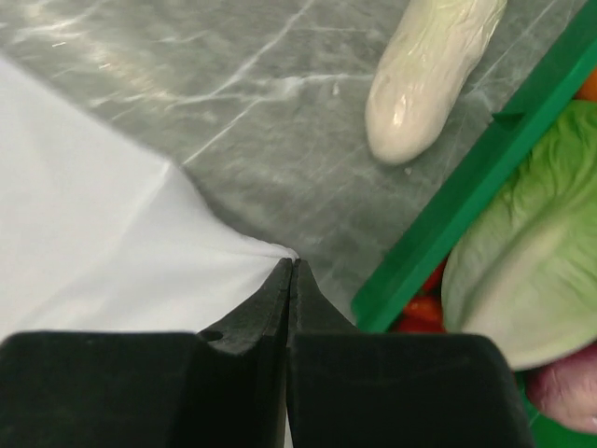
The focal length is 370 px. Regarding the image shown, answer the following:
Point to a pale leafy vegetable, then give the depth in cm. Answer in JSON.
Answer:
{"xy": [522, 281], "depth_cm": 19.4}

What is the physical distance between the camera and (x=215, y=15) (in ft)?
0.72

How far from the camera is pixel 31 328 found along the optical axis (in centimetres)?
23.2

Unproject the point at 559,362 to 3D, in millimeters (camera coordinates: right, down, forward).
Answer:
(187, 104, 268)

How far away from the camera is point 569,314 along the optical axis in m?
0.19

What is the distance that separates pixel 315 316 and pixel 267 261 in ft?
0.50

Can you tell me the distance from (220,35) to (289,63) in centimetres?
4.5

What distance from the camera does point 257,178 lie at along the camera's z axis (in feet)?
0.80

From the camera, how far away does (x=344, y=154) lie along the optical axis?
25.1cm

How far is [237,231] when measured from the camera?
24.6cm

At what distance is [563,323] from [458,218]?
0.08 m

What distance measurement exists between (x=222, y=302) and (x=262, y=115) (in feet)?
0.41

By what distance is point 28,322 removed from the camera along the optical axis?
231mm

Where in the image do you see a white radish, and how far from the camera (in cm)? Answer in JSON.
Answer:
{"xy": [434, 70], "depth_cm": 21.0}

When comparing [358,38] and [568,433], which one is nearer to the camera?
[358,38]

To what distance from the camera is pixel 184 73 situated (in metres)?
0.22

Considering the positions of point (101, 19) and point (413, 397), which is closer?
point (413, 397)

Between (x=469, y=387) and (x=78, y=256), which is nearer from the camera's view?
(x=469, y=387)

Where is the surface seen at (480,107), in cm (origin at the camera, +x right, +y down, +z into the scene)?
(12.7, -8.3, 26.5)
